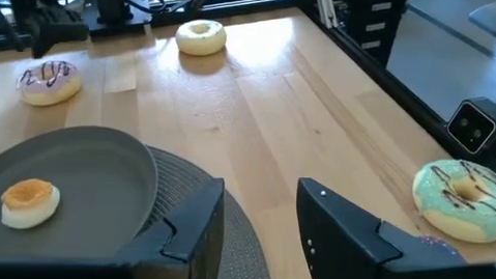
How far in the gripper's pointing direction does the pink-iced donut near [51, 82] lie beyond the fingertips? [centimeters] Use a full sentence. To be level with the pink-iced donut near [51, 82], the gripper must still advance 34.4 centimeters.
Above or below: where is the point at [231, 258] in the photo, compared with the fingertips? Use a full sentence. The point at [231, 258] appears below the fingertips in the photo.
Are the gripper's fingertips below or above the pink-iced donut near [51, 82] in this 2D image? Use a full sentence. In the 2D image, the gripper's fingertips are below the pink-iced donut near [51, 82].
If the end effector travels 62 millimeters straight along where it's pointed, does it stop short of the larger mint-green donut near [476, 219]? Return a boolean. True
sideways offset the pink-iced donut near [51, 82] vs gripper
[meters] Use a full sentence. I need to move sideways to line up with the pink-iced donut near [51, 82], and the move is 0.254 meters to the left.
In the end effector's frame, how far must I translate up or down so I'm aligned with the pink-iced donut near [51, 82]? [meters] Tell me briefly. It's 0.031 meters down.
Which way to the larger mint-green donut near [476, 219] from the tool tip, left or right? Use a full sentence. Relative to my fingers, the larger mint-green donut near [476, 219] is on my right.
